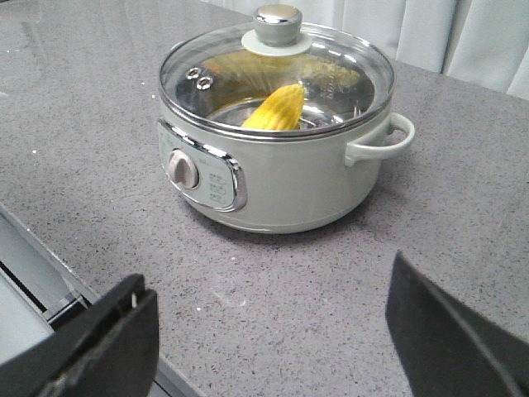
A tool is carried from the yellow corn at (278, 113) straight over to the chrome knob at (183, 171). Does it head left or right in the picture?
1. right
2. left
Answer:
2. left
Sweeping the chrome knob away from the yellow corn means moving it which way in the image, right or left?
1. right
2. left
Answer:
2. left
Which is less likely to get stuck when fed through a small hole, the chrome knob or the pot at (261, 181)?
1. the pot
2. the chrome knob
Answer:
2. the chrome knob
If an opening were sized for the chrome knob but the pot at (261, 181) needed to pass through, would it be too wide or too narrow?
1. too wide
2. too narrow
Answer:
2. too narrow
